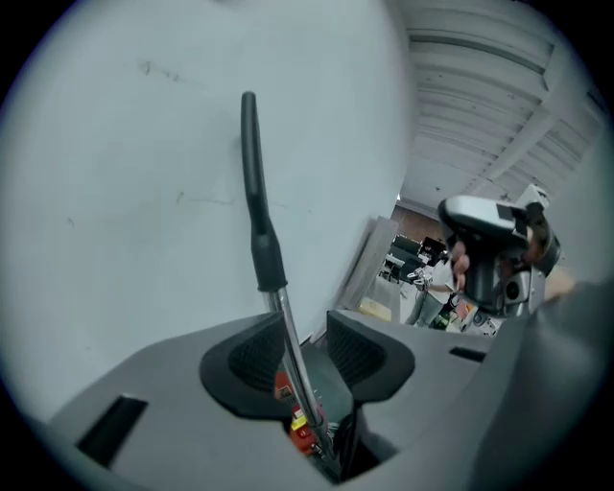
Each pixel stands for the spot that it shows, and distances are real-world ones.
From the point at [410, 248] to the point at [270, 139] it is 356.1 centimeters.
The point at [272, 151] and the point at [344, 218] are 41.3 centimeters apart.
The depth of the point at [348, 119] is 34.4 centimeters.
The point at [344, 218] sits 58.0 centimeters from the camera.
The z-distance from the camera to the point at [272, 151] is 23.5 centimeters.
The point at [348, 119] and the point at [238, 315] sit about 62.8 centimeters from each other.
